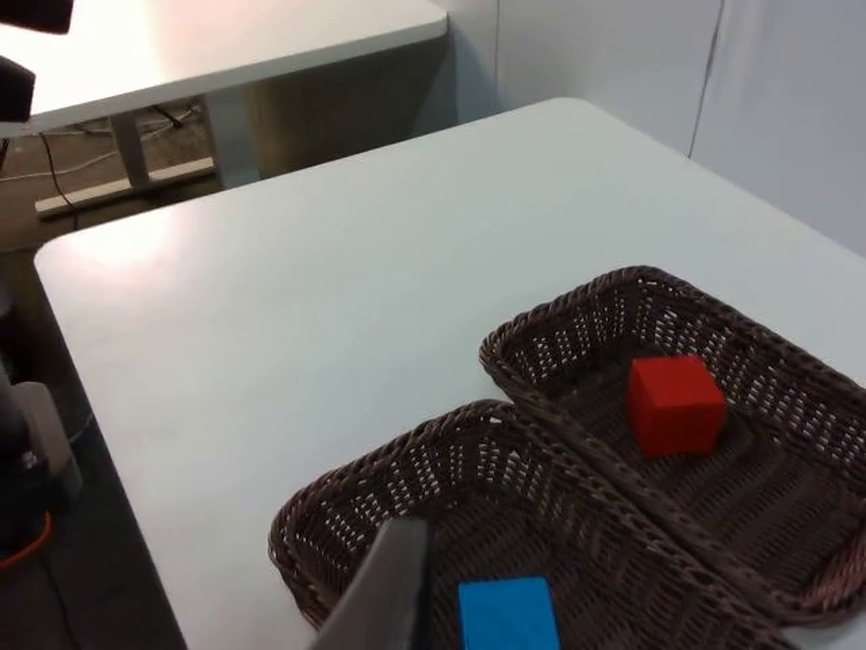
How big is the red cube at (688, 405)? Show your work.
True size ≈ 7.0 cm
Opposite edges: (627, 409), (725, 404)
Apparent size = √((725 - 627)² + (409 - 404)²) = 98 px
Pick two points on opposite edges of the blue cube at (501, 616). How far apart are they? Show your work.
True size ≈ 4.9 cm
Opposite edges: (459, 620), (552, 612)
Apparent size = √((552 - 459)² + (620 - 612)²) = 93 px
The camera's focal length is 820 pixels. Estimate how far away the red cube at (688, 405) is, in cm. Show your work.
Depth = focal length × true size / apparent size = 820 × 7.0 / 98 = 58.6 cm
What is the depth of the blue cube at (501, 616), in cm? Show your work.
Depth = focal length × true size / apparent size = 820 × 4.9 / 93 = 43.2 cm
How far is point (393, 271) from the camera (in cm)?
78.1
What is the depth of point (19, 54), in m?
1.181
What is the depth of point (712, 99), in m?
0.890
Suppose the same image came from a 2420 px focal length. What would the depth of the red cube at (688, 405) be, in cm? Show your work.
Depth = focal length × true size / apparent size = 2420 × 7.0 / 98 = 172.9 cm
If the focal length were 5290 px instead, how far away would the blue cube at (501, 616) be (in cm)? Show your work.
Depth = focal length × true size / apparent size = 5290 × 4.9 / 93 = 278.7 cm
